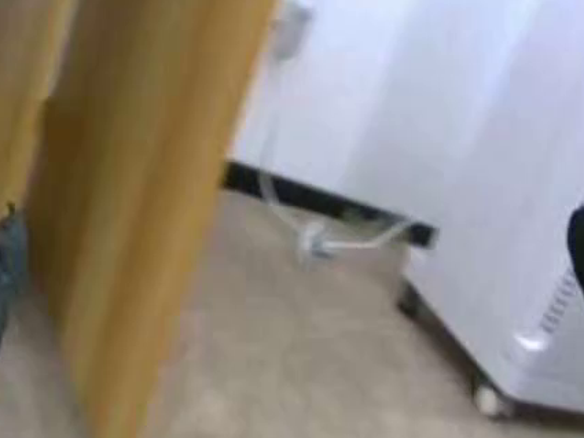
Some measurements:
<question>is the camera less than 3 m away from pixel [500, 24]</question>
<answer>yep</answer>
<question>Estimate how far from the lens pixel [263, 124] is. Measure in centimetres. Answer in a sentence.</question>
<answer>Pixel [263, 124] is at a depth of 146.7 cm.</answer>
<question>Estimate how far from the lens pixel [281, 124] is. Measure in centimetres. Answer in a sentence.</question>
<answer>Along the camera's viewing axis, pixel [281, 124] is 148.7 cm out.</answer>
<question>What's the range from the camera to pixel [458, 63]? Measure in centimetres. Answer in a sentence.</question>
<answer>From the lens, pixel [458, 63] is about 165.3 cm away.</answer>
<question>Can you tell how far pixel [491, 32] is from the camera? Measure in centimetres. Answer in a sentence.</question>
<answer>From the viewpoint of this photo, pixel [491, 32] is 166.7 cm away.</answer>
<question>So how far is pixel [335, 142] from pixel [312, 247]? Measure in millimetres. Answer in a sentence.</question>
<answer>The Euclidean distance from pixel [335, 142] to pixel [312, 247] measures 205 mm.</answer>
